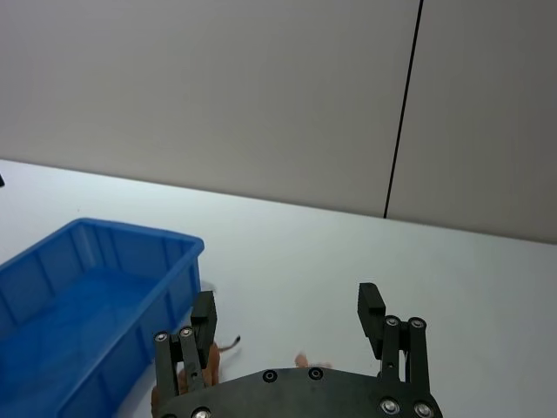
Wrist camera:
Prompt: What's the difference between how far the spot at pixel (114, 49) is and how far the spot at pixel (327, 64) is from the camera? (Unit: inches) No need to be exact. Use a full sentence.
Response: Relative to the camera, the spot at pixel (114, 49) is deeper than the spot at pixel (327, 64) by 4 in.

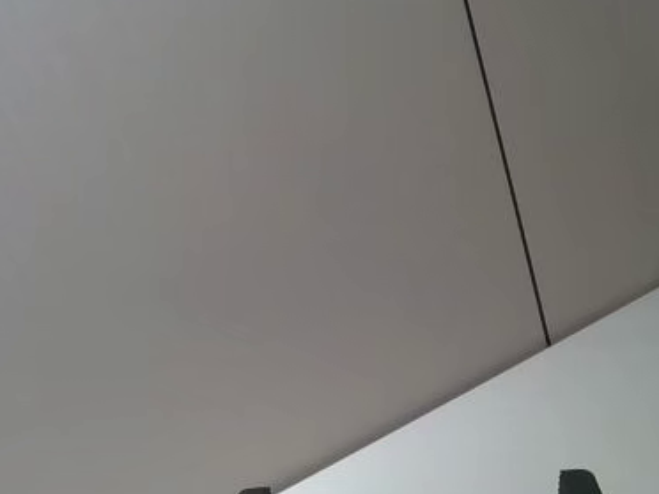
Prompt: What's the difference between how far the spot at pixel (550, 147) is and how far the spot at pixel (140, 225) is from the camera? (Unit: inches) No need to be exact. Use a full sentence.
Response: Relative to the camera, the spot at pixel (550, 147) is deeper than the spot at pixel (140, 225) by 5 in.

